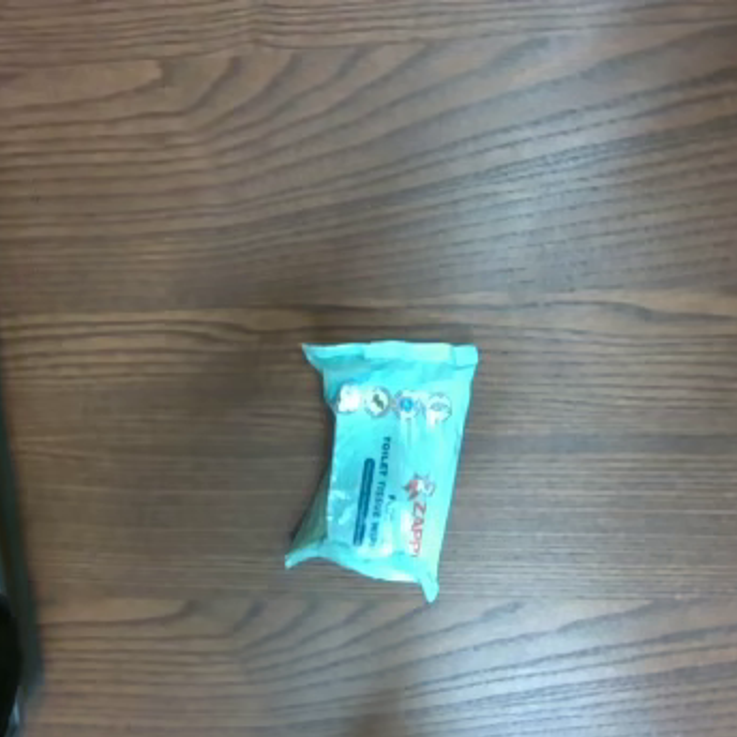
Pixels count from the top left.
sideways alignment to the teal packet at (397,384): right by 1.1 centimeters
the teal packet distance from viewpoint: 34.2 centimeters
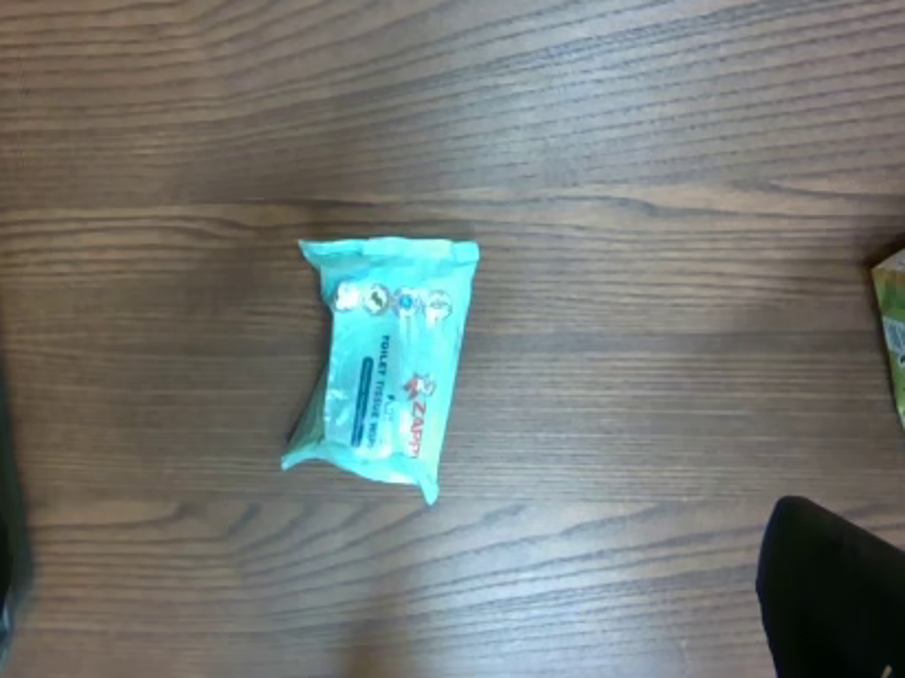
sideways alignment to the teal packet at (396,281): right by 1.1 centimeters
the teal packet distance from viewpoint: 34.3 centimeters
